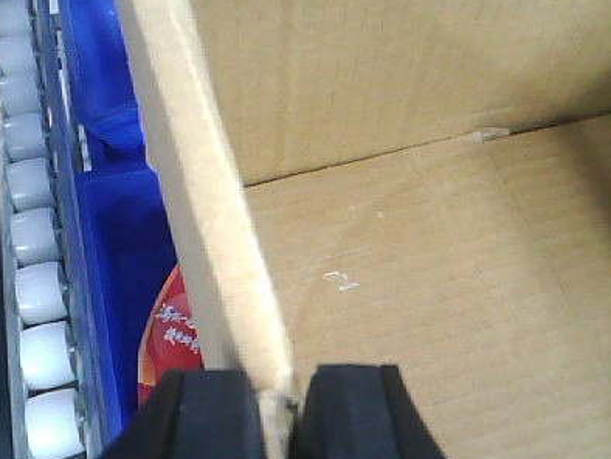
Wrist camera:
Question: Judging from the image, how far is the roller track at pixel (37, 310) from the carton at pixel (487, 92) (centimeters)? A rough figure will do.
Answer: 27

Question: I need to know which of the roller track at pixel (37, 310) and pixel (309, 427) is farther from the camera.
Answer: roller track at pixel (37, 310)

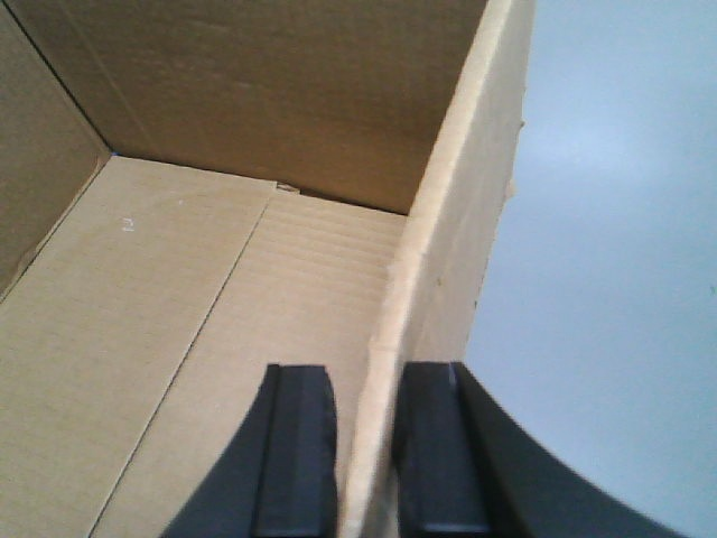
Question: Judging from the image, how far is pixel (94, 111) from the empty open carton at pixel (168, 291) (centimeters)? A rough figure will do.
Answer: 14

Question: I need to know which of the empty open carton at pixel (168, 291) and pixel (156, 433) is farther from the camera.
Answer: empty open carton at pixel (168, 291)

